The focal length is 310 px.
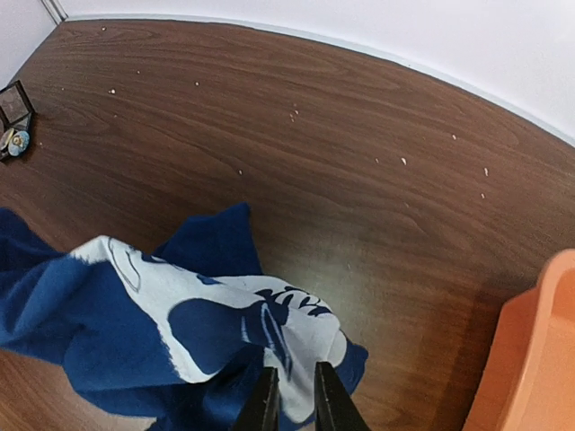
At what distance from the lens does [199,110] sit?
35.2 cm

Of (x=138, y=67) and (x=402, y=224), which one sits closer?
(x=402, y=224)

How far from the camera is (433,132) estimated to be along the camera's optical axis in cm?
33.9

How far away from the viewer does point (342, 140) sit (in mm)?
334

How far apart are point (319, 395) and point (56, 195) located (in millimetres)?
407

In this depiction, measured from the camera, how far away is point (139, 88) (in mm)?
372

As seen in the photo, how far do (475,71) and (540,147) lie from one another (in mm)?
148

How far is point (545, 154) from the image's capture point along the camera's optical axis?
1.089 ft

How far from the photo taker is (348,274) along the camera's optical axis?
0.932ft

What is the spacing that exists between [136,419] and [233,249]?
0.687ft

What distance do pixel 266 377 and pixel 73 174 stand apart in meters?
0.386

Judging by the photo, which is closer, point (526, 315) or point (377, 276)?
point (526, 315)

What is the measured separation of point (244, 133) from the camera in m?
0.339

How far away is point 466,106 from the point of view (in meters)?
0.356

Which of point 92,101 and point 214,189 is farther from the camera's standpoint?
point 92,101

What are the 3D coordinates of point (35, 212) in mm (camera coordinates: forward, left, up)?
(310, 346, 1)

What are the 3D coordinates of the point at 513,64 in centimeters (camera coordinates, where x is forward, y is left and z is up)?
(31.5, -31.2, 21.0)
